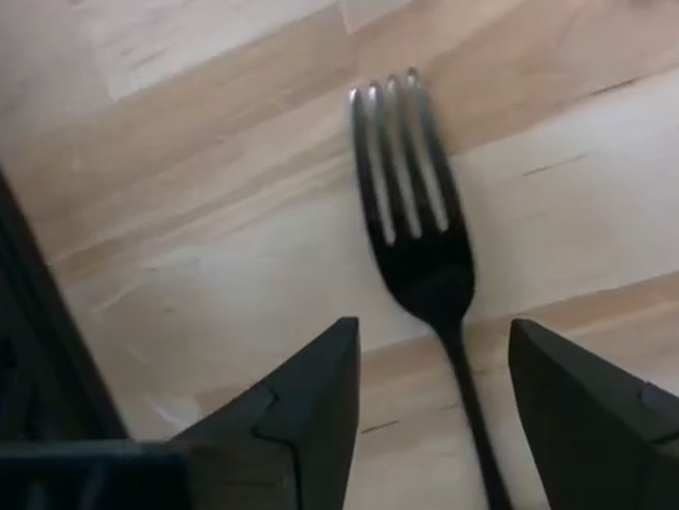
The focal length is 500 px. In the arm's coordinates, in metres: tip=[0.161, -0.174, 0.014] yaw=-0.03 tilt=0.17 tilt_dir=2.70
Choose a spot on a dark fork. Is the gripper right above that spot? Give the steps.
Dark fork: at (419, 237)
Going straight down, the gripper lands at: (442, 305)
Offset right in the picture ≈ -0.007 m
Offset up in the picture ≈ 0.018 m
Picture right, in the arm's axes = (cos(yaw), sin(yaw)) = (cos(-0.03), sin(-0.03)) = (1.000, -0.030)
Picture up, in the arm's axes = (-sin(yaw), cos(yaw)) = (0.030, 1.000)
Move = offset right * picture right + offset up * picture up = -0.007 * (1.000, -0.030) + 0.018 * (0.030, 1.000) = (-0.006, 0.018) m
New position = tip + move = (0.161, -0.174) + (-0.006, 0.018) = (0.155, -0.156) m
Length of the move = sqrt((-0.006)^2 + 0.018^2) = 0.019 m
Lined up (within 0.02 m)? 0.019 < 0.02, so yes
